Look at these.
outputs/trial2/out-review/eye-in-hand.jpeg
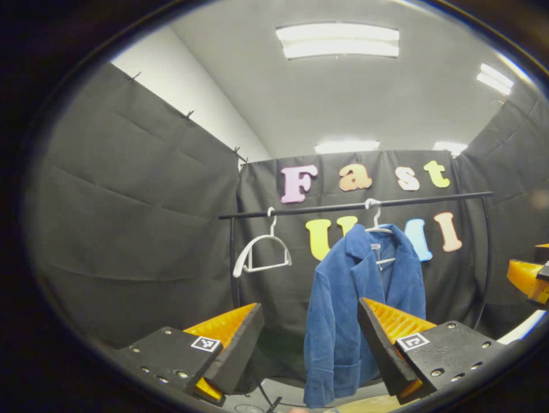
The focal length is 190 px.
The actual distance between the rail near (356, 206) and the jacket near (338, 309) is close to 1 ft.
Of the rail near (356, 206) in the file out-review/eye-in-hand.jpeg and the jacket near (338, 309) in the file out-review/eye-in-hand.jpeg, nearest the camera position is the jacket.
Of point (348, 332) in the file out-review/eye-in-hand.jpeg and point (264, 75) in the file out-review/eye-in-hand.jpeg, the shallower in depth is point (348, 332) in the file out-review/eye-in-hand.jpeg.
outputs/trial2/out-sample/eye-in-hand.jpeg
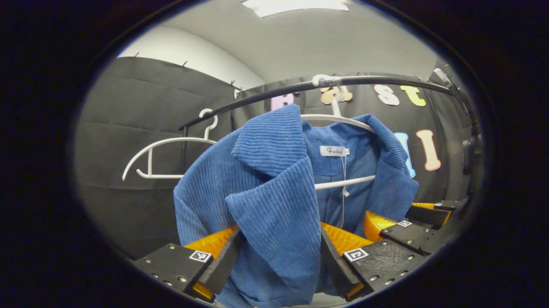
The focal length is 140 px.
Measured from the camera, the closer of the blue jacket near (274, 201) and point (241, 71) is the blue jacket near (274, 201).
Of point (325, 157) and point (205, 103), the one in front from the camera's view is point (325, 157).
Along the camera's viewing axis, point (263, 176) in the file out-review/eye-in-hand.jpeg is 5 ft out.
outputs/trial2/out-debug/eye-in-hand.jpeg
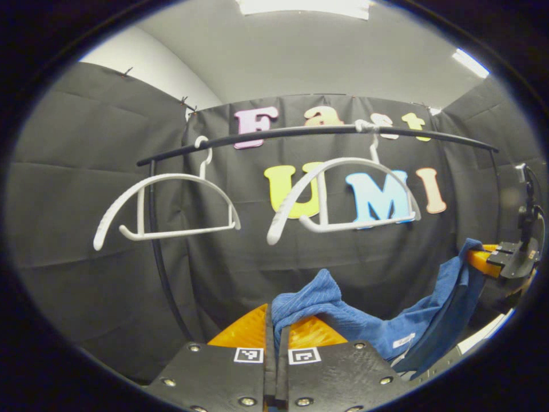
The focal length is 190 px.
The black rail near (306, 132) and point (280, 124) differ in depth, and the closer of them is the black rail near (306, 132).
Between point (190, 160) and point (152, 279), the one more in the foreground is point (152, 279).
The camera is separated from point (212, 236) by 3 ft.
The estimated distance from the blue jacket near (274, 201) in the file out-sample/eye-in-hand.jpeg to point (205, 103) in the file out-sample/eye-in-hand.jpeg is 4 ft.
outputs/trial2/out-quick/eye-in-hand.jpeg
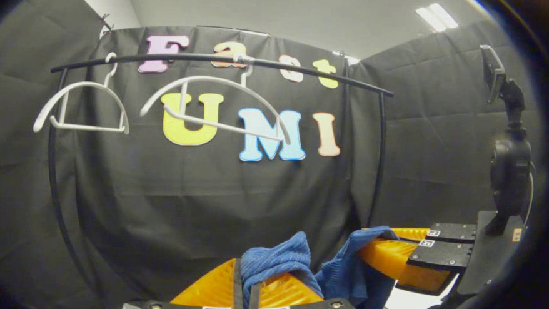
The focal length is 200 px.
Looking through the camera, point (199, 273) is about 3 ft away.
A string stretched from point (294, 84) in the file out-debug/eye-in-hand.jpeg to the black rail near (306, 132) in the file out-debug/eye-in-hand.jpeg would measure 8 ft.
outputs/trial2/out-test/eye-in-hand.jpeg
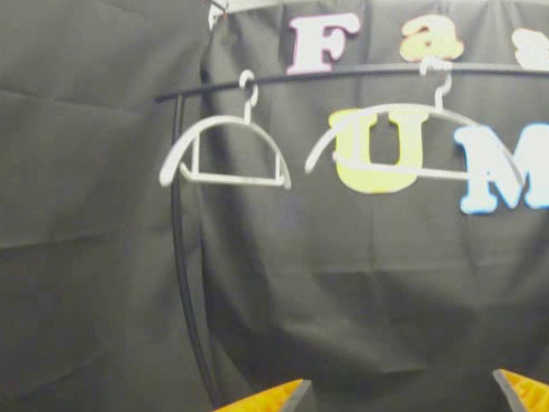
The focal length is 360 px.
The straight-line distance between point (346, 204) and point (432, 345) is 2 ft.
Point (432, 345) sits 3 ft from the camera.
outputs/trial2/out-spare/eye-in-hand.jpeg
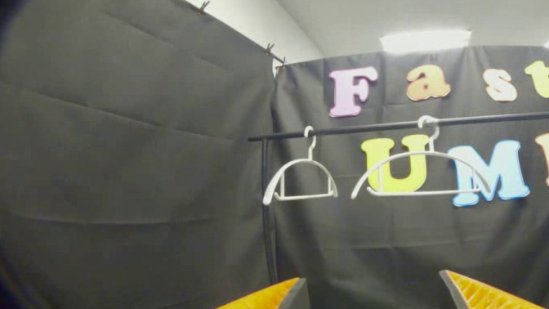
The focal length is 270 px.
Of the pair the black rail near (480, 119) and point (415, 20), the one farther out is point (415, 20).
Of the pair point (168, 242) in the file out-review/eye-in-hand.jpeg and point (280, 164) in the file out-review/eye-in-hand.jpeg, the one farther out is point (280, 164) in the file out-review/eye-in-hand.jpeg.
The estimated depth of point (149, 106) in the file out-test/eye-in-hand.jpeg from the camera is 4 ft.
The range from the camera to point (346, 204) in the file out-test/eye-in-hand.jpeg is 4 ft.
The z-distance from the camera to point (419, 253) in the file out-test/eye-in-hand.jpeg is 3 ft.
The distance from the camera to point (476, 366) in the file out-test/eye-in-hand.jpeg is 3 ft.
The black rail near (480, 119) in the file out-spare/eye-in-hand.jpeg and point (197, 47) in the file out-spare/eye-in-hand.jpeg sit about 4 ft from each other.
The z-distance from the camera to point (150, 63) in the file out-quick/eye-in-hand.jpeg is 3 ft.
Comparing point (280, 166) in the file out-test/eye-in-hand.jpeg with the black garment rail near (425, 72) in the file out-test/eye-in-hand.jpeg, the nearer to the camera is the black garment rail near (425, 72) in the file out-test/eye-in-hand.jpeg.
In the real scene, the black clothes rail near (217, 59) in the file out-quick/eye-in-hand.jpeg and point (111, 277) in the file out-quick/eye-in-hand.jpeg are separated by 4 ft, point to point.
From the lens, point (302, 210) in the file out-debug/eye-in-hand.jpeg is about 3 ft away.
